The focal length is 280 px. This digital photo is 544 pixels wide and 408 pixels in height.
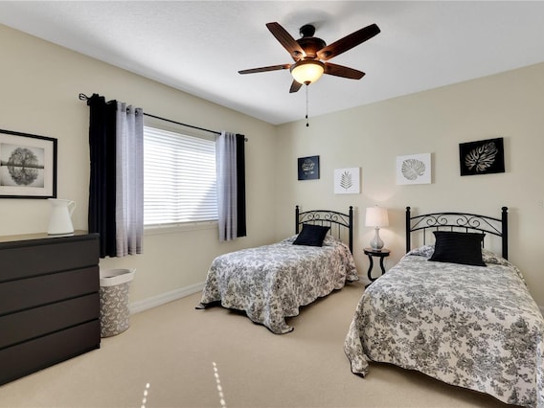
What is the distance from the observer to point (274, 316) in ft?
8.82

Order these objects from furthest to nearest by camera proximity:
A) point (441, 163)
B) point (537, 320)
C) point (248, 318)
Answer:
1. point (441, 163)
2. point (248, 318)
3. point (537, 320)

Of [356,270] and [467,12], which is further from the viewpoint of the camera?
[356,270]

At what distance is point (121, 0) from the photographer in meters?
2.01

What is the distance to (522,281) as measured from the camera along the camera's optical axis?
262 centimetres

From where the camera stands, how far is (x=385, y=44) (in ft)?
8.56

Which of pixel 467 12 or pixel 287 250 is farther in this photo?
pixel 287 250

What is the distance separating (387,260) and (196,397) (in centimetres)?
309

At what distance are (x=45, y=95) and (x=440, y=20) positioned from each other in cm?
346

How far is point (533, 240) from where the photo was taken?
309 centimetres

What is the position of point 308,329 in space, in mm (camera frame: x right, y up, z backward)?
(358, -1238, -2751)

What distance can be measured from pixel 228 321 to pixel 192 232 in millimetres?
1378

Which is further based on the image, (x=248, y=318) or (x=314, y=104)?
(x=314, y=104)

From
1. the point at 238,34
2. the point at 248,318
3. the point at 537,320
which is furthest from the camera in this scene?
the point at 248,318

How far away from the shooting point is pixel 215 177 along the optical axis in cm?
415

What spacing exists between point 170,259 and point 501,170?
405cm

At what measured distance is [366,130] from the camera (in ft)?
13.8

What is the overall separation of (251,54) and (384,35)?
1.22 meters

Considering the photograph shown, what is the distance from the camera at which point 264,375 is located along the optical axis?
6.63 ft

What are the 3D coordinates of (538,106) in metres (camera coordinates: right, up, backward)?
(2.86, 1.04, -3.06)

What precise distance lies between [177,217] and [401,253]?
121 inches

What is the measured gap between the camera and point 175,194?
143 inches

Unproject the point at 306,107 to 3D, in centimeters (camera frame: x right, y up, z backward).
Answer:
(52, 148, -430)
